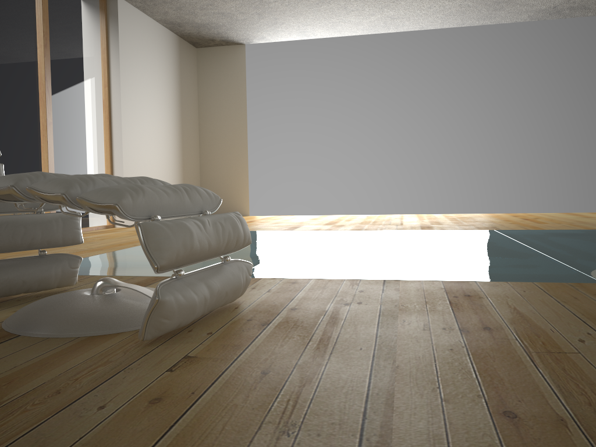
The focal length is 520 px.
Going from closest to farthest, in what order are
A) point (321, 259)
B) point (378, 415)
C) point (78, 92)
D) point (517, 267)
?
point (378, 415)
point (517, 267)
point (321, 259)
point (78, 92)

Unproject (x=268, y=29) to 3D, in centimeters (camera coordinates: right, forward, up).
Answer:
(-39, 668, 231)

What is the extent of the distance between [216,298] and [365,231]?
3.04m

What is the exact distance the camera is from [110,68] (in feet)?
18.0

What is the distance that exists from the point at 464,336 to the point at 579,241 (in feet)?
8.13

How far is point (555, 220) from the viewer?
5.27m

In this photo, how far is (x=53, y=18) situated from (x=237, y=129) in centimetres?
312

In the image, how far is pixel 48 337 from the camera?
1338 millimetres

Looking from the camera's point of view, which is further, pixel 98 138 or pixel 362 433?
pixel 98 138

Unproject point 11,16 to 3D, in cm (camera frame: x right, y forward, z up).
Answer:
(-231, 416, 155)

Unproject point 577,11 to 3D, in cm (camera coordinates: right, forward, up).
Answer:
(338, 625, 238)

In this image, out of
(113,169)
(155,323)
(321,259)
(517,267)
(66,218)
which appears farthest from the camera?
(113,169)

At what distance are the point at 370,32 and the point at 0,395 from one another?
670 centimetres

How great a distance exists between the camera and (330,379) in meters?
1.00

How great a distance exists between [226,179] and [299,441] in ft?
22.4

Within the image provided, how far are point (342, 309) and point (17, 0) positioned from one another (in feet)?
13.5

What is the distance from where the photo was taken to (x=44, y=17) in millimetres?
4512

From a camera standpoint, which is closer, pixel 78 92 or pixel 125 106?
pixel 78 92

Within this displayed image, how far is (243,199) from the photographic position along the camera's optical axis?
24.4 ft

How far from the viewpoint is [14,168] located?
13.7 ft

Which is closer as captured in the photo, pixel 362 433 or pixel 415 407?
pixel 362 433

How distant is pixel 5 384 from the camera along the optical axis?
102cm

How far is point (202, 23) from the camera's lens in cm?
640
